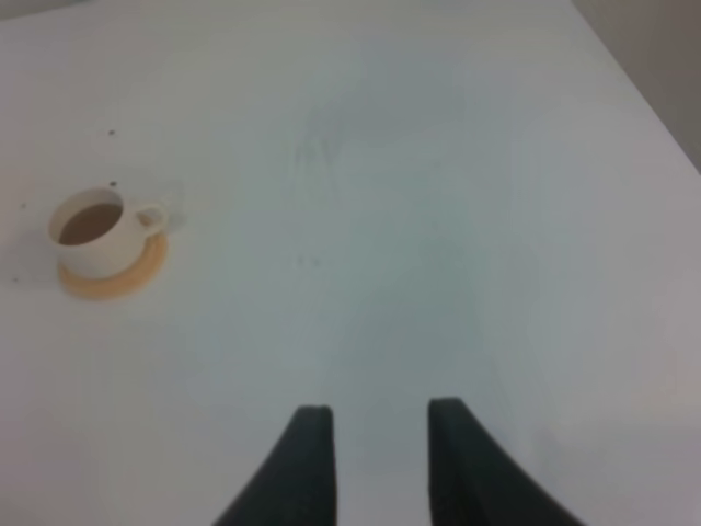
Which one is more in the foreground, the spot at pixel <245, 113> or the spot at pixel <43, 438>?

the spot at pixel <43, 438>

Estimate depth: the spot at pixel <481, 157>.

21.0 in

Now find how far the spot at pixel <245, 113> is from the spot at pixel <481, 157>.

8.2 in

